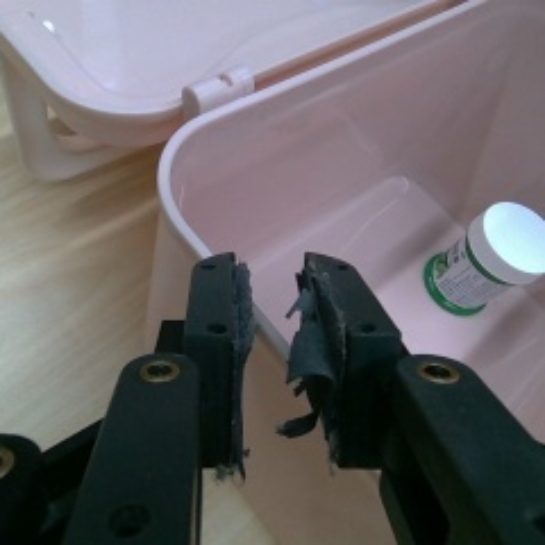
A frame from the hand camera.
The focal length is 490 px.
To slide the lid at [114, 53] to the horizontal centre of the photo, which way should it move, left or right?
right

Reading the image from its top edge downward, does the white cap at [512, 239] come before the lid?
no

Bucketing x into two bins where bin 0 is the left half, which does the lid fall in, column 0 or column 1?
column 0

